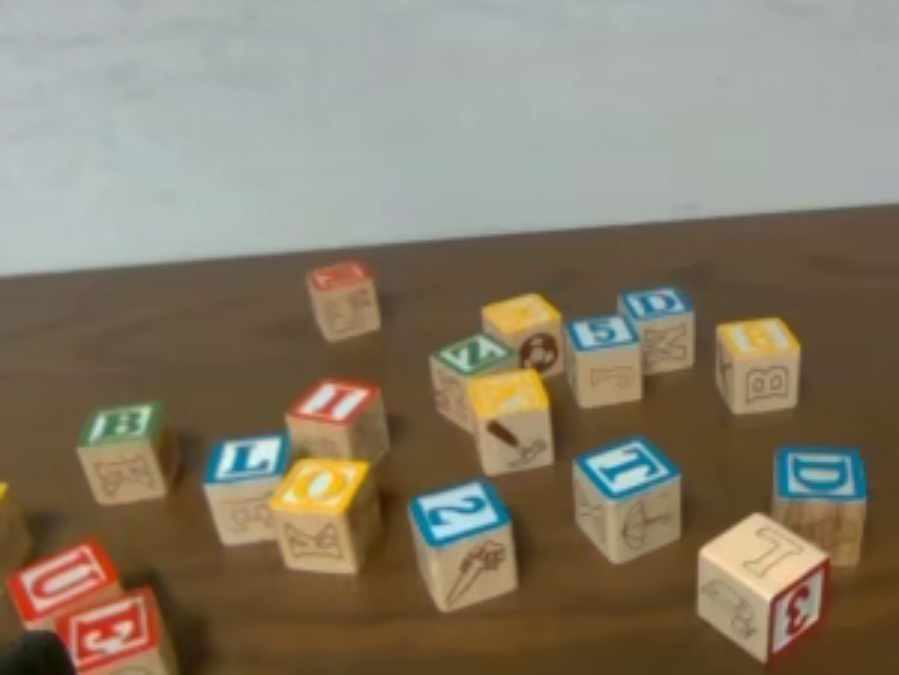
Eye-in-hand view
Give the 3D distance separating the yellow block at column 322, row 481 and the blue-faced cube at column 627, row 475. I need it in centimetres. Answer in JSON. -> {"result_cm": 11.1}
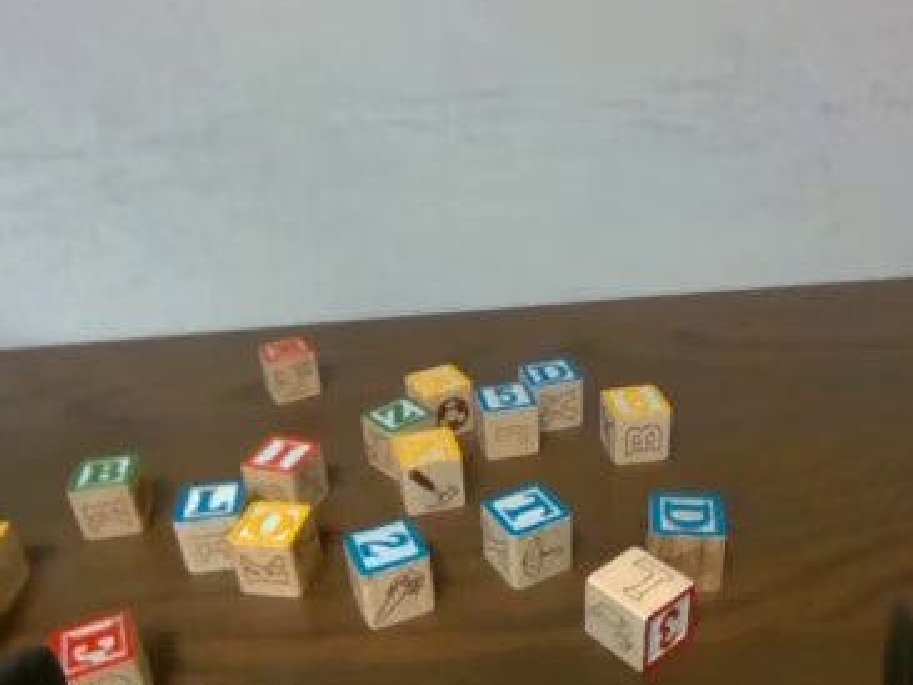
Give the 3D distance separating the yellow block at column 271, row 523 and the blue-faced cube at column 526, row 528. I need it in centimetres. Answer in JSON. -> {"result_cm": 11.0}
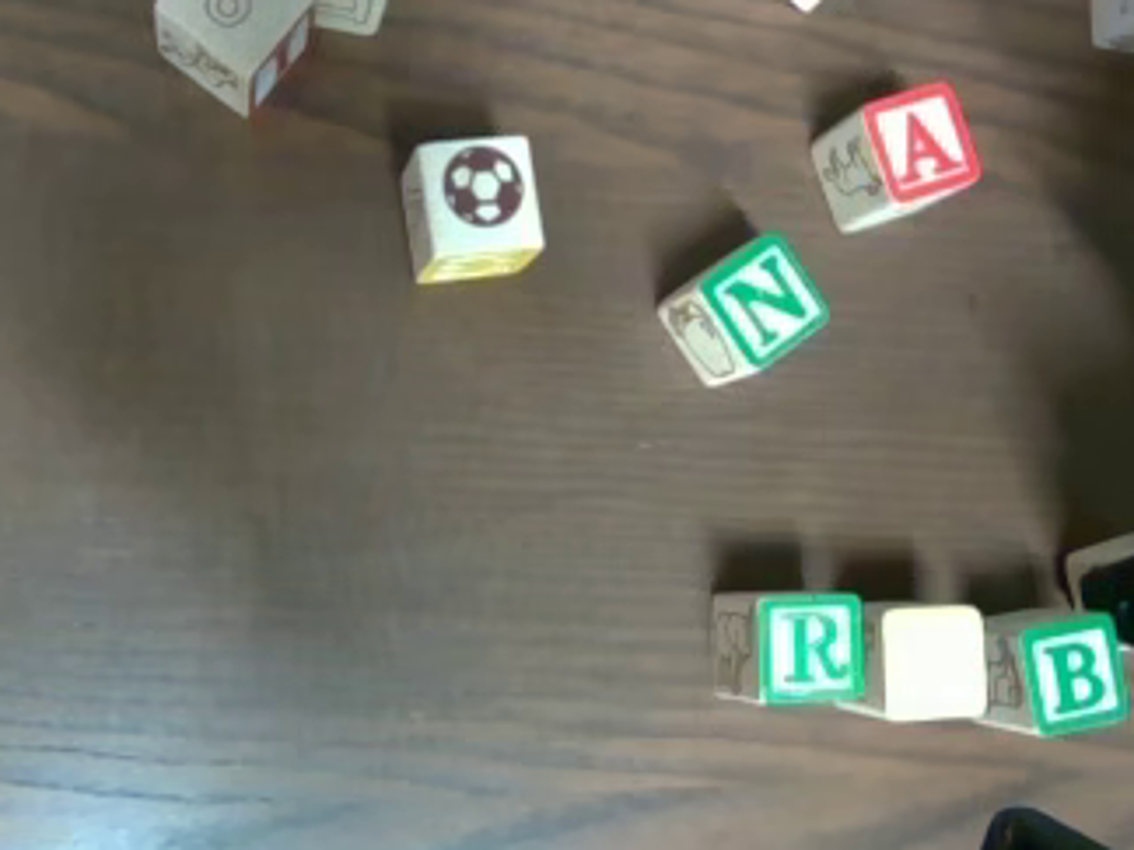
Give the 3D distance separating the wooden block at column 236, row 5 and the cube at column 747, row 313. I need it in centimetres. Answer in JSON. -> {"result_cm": 15.6}
